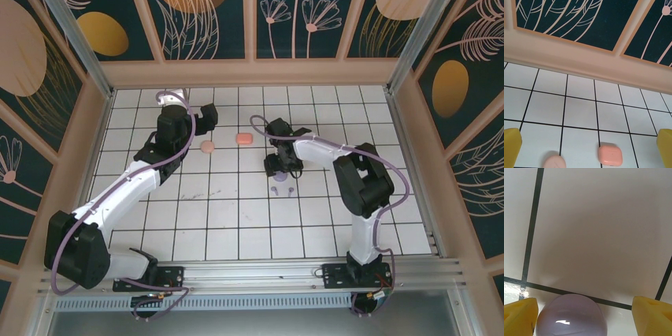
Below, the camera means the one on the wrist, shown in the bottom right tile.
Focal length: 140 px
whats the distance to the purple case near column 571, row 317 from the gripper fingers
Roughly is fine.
0.01 meters
